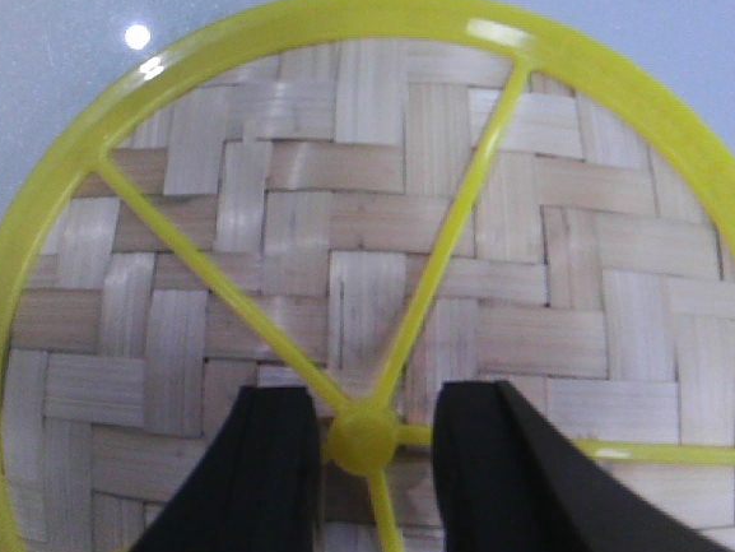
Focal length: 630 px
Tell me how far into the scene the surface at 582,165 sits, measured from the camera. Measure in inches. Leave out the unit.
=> 6.0
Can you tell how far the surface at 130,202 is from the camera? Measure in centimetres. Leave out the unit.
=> 15.8
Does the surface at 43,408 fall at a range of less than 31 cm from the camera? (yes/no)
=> Yes.
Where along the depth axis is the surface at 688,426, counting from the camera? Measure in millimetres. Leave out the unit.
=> 147
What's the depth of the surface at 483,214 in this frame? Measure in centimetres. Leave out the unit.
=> 14.7
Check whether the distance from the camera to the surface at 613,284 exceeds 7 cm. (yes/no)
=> Yes.
